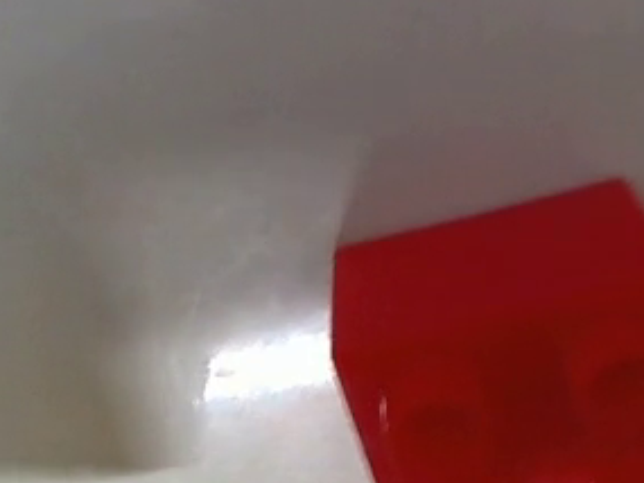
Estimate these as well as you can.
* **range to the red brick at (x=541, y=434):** 80 millimetres
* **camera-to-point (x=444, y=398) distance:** 78 millimetres
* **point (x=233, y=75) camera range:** 86 millimetres
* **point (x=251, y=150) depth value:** 89 millimetres
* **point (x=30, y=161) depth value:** 90 millimetres
